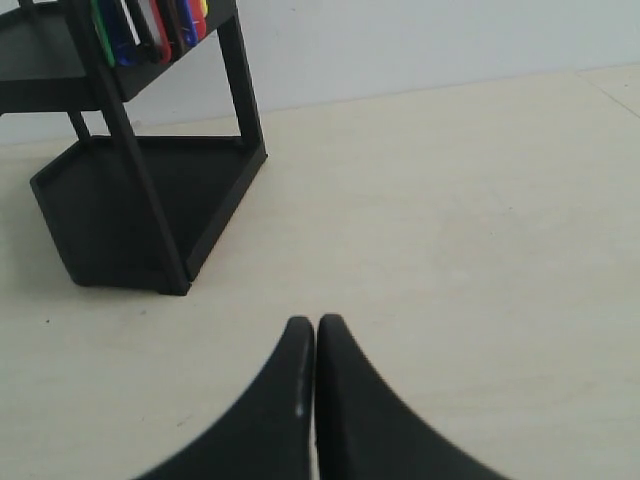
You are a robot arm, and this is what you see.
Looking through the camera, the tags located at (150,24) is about 0.299 m away.
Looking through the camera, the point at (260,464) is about 0.061 m away.
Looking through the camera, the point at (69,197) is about 0.526 m away.
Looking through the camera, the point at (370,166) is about 0.537 m away.
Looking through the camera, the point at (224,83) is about 0.672 m away.
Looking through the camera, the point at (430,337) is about 0.340 m away.
